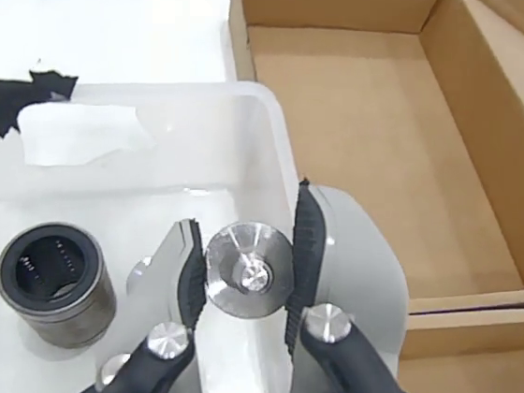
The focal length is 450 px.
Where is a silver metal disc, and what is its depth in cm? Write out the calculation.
Position in the image: (241, 280)
Endpoints: (248, 222), (248, 319)
Span in the image = 319 - 222 = 97 px
Real span ≈ 2.7 cm
Distance = focal length * real span / span in the image = 450 * 2.7 / 97 = 12.5 cm
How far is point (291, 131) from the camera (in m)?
0.382
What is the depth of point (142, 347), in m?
0.087
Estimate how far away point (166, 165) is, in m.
0.314
